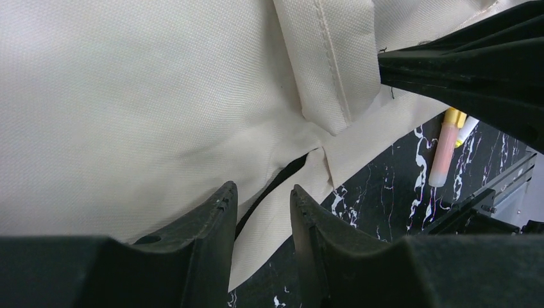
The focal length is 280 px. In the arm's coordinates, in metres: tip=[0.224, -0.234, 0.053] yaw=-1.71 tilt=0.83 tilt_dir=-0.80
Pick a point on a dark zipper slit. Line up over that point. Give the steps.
Dark zipper slit: pixel (282, 174)
Where the gripper would land: (245, 180)
Gap right in the image ≈ 0.033 m
Gap up in the image ≈ -0.004 m
Image right, in the arm's axes = (cos(yaw), sin(yaw)) = (cos(-1.71), sin(-1.71)) = (-0.139, -0.990)
Image up, in the arm's axes = (-sin(yaw), cos(yaw)) = (0.990, -0.139)
Move = gap right × image right + gap up × image up = 0.033 × (-0.139, -0.990) + (-0.004) × (0.990, -0.139) = (-0.009, -0.032) m
New position = tip + move = (0.224, -0.234) + (-0.009, -0.032) = (0.215, -0.266) m
Length of the move = √((-0.009)² + (-0.032)²) = 0.033 m
Lined up to begin with (within 0.02 m)? 0.033 ≥ 0.02, so no
